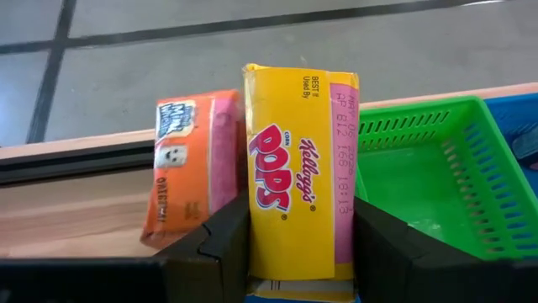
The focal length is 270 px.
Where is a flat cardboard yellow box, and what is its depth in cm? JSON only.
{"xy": [298, 168], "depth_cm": 8.0}
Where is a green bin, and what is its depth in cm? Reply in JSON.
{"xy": [420, 181], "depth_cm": 24.0}
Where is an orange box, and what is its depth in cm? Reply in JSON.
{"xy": [194, 160], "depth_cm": 11.4}
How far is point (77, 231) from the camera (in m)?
0.228
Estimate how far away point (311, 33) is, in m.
1.418
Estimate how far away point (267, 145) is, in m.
0.081
